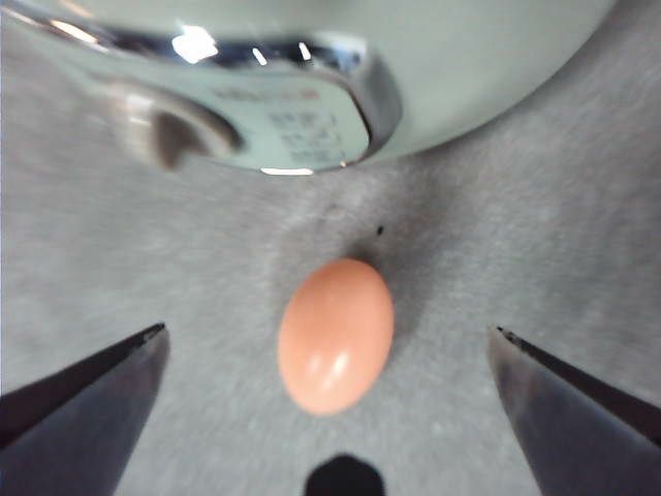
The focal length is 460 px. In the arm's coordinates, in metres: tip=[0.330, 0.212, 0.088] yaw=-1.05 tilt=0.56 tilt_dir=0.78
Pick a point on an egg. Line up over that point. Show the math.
Egg: pixel (335, 333)
Going straight down, the gripper lands at: (352, 334)
Error right in the picture ≈ -0.006 m
Error up in the picture ≈ 0.001 m
Picture right, in the arm's axes = (cos(yaw), sin(yaw)) = (cos(-1.05), sin(-1.05)) = (0.498, -0.867)
Picture up, in the arm's axes = (-sin(yaw), cos(yaw)) = (0.867, 0.498)
Move = error right · picture right + error up · picture up = -0.006 · (0.498, -0.867) + 0.001 · (0.867, 0.498) = (-0.002, 0.006) m
Target = tip + move = (0.330, 0.212) + (-0.002, 0.006) = (0.328, 0.218) m
Length of the move = √((-0.002)² + 0.006²) = 0.006 m
Already lined up (within 0.02 m)? 0.006 < 0.02, so yes
